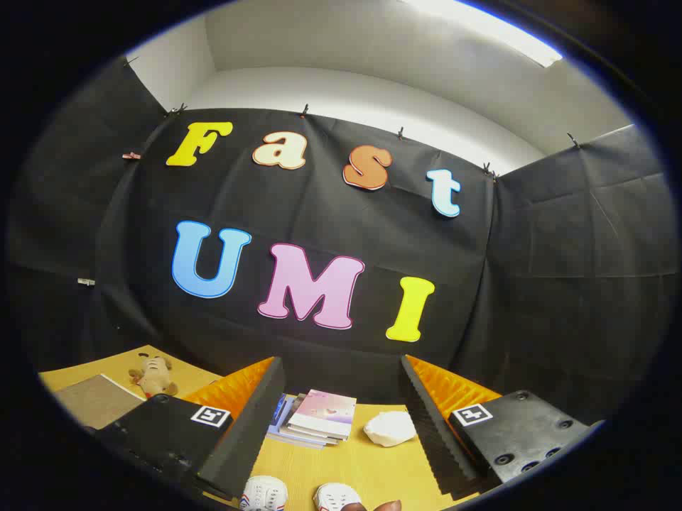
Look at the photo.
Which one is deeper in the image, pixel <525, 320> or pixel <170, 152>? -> Pixel <170, 152>.
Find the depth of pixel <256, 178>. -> Around 92.2 cm.
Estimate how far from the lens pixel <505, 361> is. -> Around 71.7 cm.
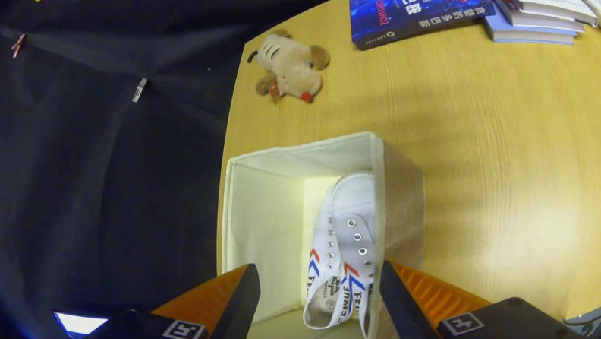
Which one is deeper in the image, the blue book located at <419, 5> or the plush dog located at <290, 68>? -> The plush dog.
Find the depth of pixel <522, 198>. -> Around 21.3 cm.
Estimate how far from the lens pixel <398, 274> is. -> Around 12.4 cm.
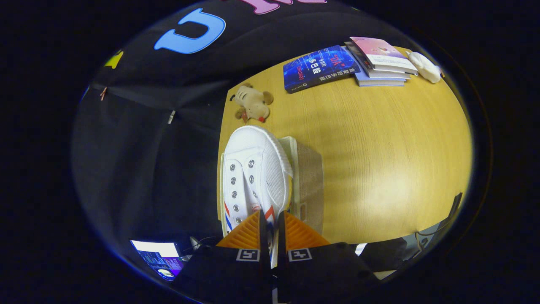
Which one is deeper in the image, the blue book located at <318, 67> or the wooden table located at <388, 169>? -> The blue book.
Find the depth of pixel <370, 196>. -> Around 26.0 cm.
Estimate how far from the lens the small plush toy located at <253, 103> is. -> Around 46.7 cm.
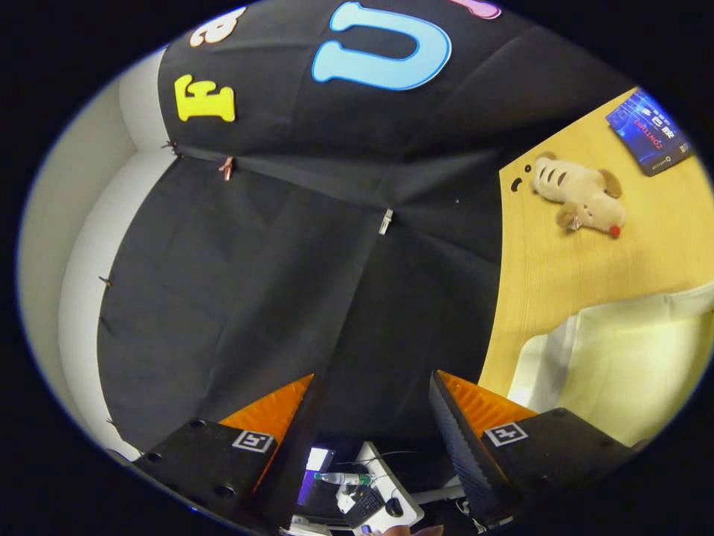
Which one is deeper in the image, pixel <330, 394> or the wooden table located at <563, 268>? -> Pixel <330, 394>.
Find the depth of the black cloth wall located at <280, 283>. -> Around 81.6 cm.
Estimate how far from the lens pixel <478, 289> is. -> Around 88.5 cm.
